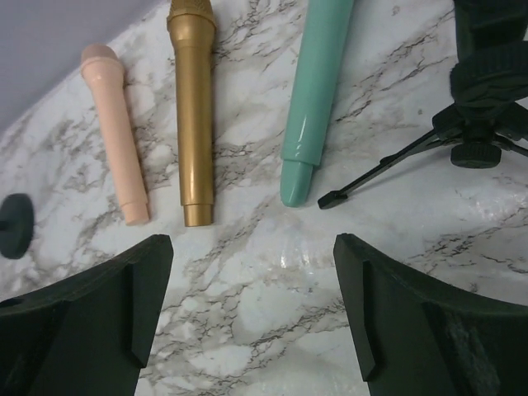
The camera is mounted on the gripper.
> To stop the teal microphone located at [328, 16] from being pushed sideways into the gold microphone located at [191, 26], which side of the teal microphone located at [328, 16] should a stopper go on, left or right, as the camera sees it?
Left.
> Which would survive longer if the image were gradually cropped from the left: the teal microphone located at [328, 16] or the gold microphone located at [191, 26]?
The teal microphone.
